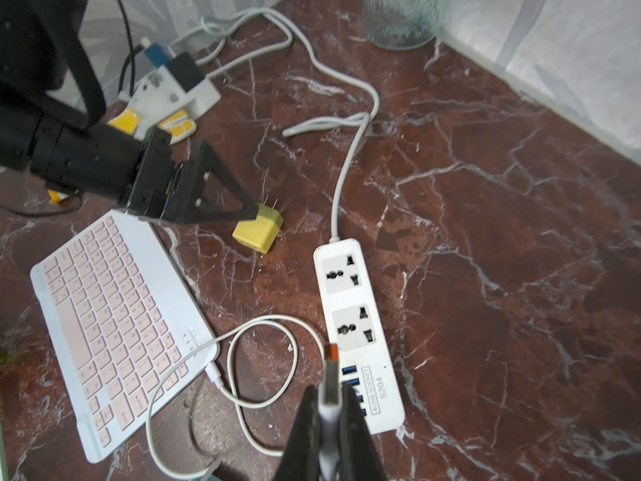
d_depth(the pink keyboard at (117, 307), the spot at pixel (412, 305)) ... 4.4 centimeters
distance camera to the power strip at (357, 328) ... 24.3 centimeters
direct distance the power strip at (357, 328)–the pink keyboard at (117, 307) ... 27.6 centimeters
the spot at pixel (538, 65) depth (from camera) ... 35.4 centimeters
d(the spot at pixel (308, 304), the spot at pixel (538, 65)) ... 42.0 centimeters
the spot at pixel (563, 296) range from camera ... 25.4 centimeters
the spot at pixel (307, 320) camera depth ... 28.2 centimeters
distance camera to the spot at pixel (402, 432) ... 23.4 centimeters
